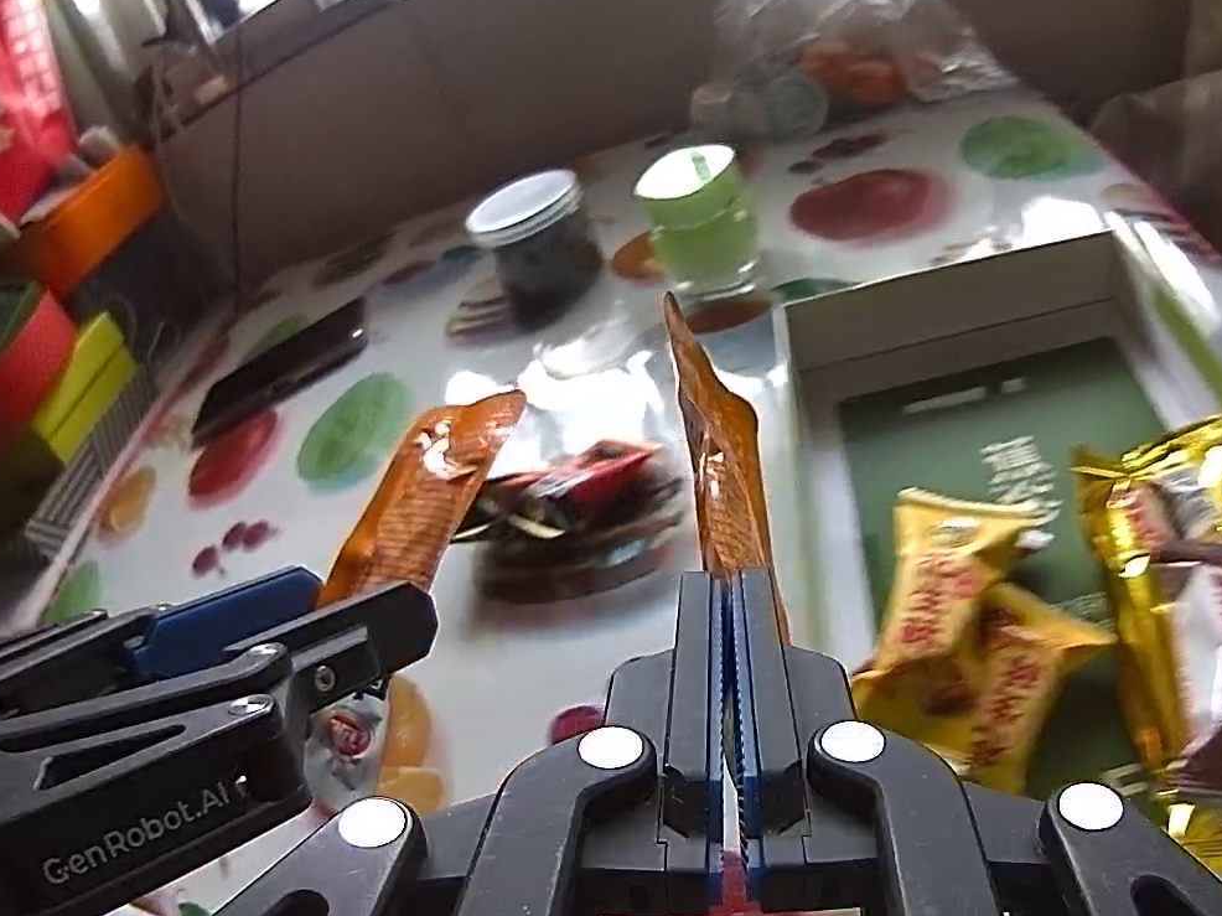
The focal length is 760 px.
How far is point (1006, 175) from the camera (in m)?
0.40
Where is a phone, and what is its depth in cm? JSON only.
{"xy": [331, 340], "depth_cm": 49.7}
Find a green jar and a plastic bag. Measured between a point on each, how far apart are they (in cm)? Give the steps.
Green jar: pixel (689, 189), depth ≈ 36.9 cm
Plastic bag: pixel (834, 21), depth ≈ 46.6 cm
Gap in the image plane ≈ 17.6 cm
Depth gap = 46.6 - 36.9 = 9.7 cm
Total distance = sqrt(gap in the image plane^2 + depth gap^2) = sqrt(17.6^2 + 9.7^2) = 20.1 cm
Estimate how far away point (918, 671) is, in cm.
17.0
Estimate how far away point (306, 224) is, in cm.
69.0
